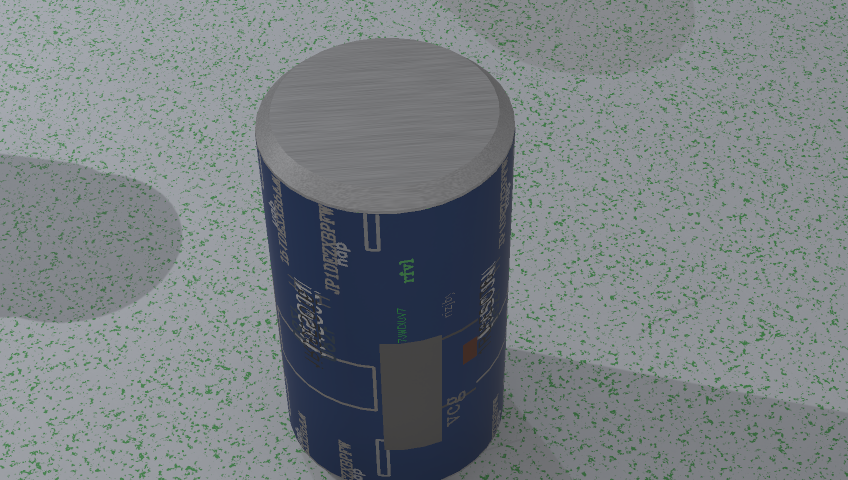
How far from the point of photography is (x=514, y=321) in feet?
1.602

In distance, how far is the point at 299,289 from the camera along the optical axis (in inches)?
15.31

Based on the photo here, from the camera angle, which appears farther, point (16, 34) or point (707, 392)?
point (16, 34)

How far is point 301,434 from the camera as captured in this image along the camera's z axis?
1.451ft

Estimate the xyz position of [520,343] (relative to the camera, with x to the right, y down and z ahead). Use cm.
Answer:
(3.1, 3.3, 48.2)

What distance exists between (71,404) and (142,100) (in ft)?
0.482

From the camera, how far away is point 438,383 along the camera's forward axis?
40.6cm

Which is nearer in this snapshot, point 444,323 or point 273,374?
point 444,323

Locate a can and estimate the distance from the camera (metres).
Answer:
(390, 254), 0.366 metres

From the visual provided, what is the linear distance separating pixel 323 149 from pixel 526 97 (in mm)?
214

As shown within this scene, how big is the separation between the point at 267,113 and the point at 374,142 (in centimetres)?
3.0

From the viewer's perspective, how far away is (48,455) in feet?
1.483

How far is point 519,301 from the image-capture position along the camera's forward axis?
1.622 ft

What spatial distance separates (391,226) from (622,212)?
18.1cm

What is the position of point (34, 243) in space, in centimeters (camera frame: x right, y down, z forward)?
(-13.5, 0.1, 51.6)

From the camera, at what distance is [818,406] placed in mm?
462

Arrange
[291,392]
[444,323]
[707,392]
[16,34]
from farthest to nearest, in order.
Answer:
[16,34], [707,392], [291,392], [444,323]

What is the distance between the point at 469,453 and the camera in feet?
1.439
